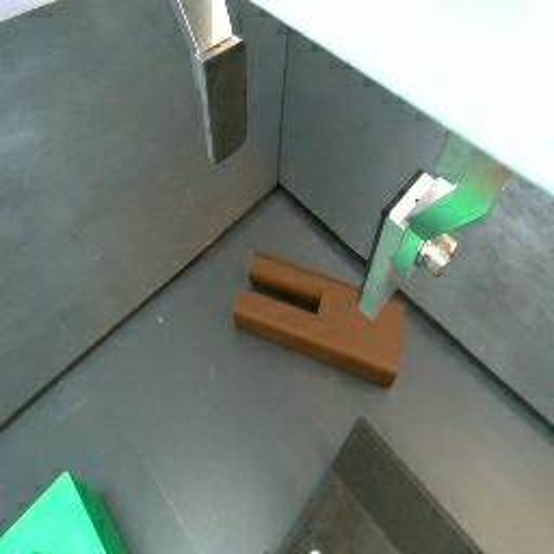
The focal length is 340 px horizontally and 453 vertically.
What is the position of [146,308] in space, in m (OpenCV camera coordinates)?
(-0.126, 0.022, 0.341)

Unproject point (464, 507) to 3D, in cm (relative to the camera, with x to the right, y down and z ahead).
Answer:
(14.9, 13.2, 25.8)

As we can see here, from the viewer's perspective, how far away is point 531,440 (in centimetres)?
28.1

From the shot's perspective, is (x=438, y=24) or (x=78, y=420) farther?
(x=78, y=420)

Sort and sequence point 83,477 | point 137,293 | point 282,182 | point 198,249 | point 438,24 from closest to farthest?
point 438,24 → point 83,477 → point 137,293 → point 198,249 → point 282,182

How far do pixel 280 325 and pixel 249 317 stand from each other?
28 millimetres

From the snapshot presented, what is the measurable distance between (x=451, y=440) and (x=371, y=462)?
85 millimetres

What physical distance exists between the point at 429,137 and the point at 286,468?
268mm

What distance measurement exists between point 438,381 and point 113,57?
0.372m

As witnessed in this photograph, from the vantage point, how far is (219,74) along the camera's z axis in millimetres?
149

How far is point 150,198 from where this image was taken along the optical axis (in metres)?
0.335

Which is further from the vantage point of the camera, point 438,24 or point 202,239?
point 202,239

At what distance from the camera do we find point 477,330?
1.003 ft

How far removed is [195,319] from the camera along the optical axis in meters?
0.336

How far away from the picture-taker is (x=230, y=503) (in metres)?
0.260

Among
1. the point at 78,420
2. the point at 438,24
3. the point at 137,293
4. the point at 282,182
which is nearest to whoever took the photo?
the point at 438,24

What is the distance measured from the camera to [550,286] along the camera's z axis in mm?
281

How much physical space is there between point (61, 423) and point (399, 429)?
0.288 m

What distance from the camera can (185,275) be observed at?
36.0cm

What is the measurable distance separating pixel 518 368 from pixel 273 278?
22.4 centimetres

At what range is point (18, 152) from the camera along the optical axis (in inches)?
10.90

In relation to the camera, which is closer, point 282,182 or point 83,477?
point 83,477

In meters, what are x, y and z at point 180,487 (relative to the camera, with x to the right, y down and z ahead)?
(-0.071, 0.123, 0.264)
